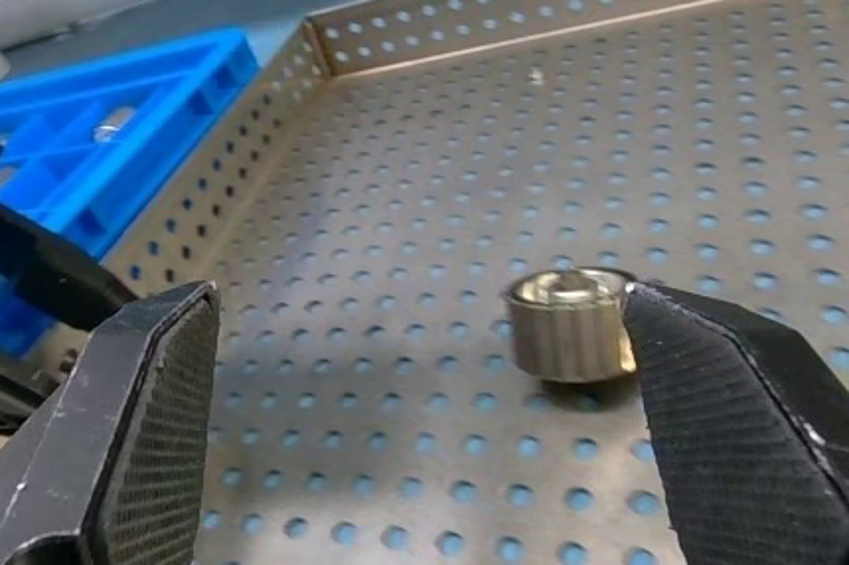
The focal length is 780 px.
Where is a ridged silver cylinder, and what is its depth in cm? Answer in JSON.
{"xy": [569, 338], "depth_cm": 20.2}
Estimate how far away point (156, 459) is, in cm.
7.2
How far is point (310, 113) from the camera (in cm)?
42.6
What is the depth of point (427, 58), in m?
0.424
